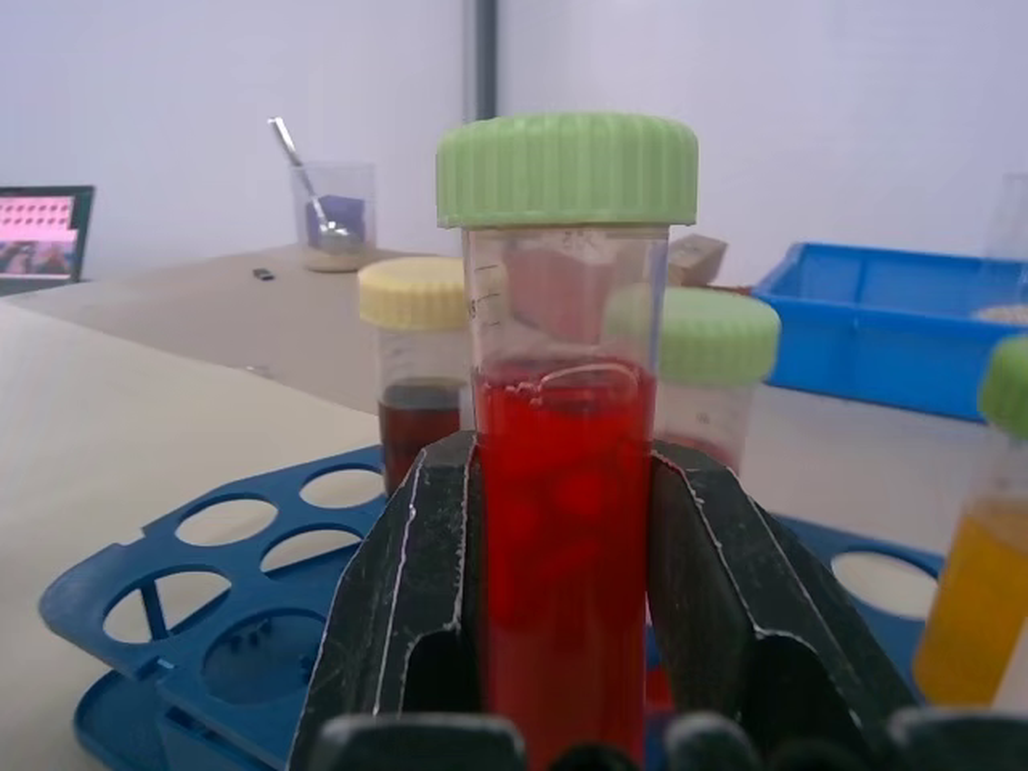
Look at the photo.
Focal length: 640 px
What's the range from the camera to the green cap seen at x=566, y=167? About 6.9 cm.
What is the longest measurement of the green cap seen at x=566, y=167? About 3.2 cm.
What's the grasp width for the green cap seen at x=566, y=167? About 1.2 cm.
